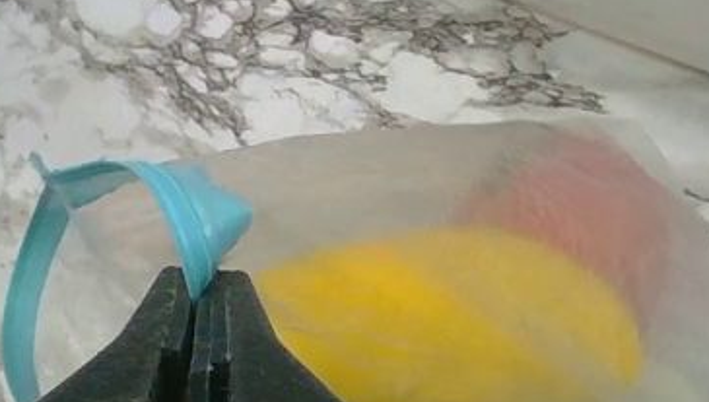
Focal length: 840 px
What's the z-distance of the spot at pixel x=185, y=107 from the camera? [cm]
53.6 cm

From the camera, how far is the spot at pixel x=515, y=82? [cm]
48.0 cm

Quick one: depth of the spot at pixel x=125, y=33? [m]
0.583 m

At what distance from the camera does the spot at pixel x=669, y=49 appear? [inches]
17.6 in

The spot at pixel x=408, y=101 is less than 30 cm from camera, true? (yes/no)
No

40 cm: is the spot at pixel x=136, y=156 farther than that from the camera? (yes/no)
Yes

